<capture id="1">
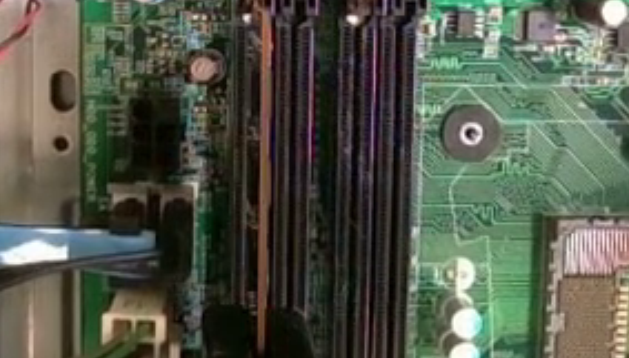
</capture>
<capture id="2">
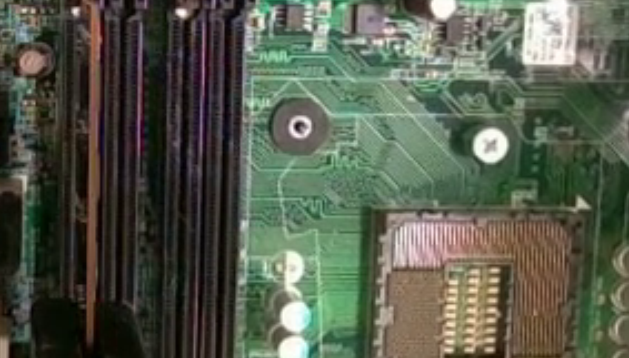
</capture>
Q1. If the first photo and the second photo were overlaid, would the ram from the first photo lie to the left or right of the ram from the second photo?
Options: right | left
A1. right

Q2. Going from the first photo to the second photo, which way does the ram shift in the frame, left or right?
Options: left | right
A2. left

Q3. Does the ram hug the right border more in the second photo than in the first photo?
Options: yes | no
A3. no

